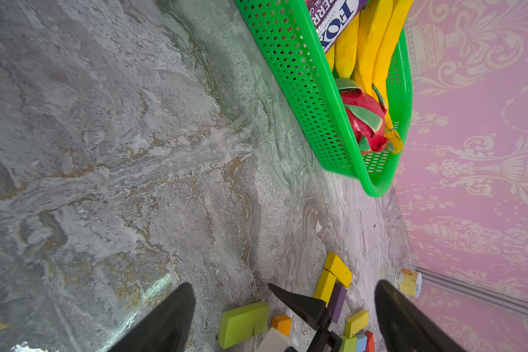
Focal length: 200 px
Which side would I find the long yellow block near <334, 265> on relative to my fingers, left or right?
right
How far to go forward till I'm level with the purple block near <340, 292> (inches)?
around 7in
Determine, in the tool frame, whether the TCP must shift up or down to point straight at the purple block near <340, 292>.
down
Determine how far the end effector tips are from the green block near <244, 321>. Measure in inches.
around 7in
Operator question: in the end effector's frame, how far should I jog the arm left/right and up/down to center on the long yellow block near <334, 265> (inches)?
4in to the right, then 8in down
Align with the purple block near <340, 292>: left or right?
right
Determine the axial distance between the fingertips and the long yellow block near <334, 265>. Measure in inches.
around 8in
